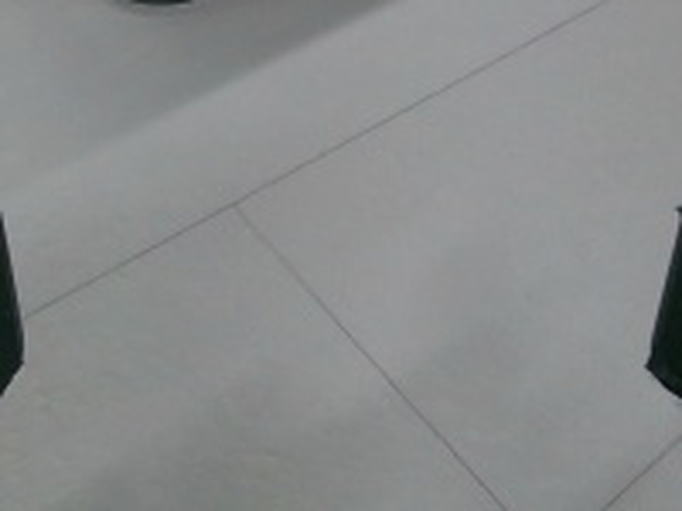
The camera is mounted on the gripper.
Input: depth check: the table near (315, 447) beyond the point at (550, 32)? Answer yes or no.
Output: no
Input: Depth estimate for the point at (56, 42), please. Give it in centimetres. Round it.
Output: 19 centimetres
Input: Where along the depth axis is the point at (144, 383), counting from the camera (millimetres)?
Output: 135 millimetres
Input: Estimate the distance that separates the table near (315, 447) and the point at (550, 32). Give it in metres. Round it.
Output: 0.14 metres
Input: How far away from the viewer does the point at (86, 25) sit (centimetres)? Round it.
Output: 19 centimetres
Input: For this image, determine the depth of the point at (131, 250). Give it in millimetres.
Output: 152 millimetres
